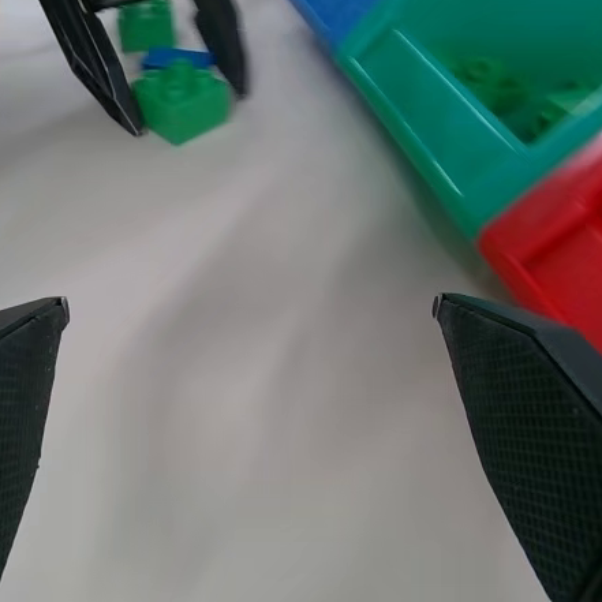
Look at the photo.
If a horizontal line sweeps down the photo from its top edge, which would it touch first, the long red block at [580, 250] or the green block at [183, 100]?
the green block
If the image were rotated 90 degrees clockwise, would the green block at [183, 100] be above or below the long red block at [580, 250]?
above
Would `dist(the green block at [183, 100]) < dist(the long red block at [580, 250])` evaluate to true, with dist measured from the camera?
no
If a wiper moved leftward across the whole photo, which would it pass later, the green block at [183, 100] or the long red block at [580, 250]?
the green block
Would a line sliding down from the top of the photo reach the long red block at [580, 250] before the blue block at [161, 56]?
no
